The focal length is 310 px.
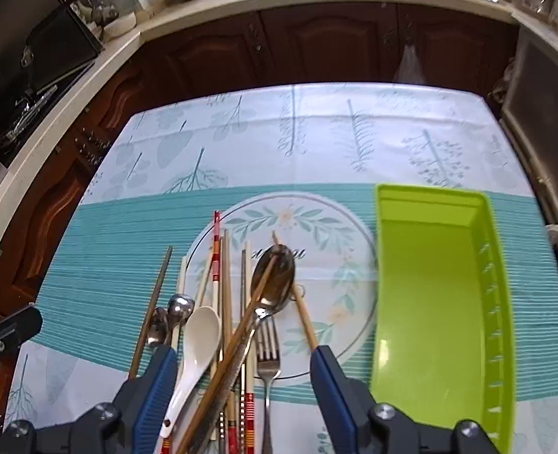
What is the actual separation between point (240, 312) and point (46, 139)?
50.1 centimetres

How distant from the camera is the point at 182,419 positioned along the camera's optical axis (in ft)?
0.724

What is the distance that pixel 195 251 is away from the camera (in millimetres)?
325

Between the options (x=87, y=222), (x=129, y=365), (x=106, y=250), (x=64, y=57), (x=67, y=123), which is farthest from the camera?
(x=64, y=57)

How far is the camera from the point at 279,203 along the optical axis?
0.342 metres

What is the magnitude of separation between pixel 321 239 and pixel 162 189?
0.754 feet

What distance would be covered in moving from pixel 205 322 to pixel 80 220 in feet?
0.979

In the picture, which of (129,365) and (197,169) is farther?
(197,169)

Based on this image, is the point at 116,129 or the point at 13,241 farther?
the point at 116,129

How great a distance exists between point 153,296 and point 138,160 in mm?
262

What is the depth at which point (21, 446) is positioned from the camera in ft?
0.141

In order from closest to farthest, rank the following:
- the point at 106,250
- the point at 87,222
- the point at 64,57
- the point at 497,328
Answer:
the point at 497,328 < the point at 106,250 < the point at 87,222 < the point at 64,57

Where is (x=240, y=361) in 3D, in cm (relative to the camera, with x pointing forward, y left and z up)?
(24.1, 3.2, -11.3)

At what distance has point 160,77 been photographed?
0.843 meters

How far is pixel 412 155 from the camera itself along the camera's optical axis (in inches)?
13.92

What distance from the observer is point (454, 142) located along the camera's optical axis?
1.176ft

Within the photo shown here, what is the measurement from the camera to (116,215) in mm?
388

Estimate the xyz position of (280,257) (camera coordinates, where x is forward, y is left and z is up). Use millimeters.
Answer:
(275, -1, -28)

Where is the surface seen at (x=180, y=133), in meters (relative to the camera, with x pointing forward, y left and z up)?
(0.471, 0.157, 0.158)

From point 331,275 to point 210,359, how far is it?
0.134 m

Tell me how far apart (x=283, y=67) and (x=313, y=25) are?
16.2cm

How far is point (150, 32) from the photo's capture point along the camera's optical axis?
0.707m

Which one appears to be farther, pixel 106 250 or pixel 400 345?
pixel 106 250
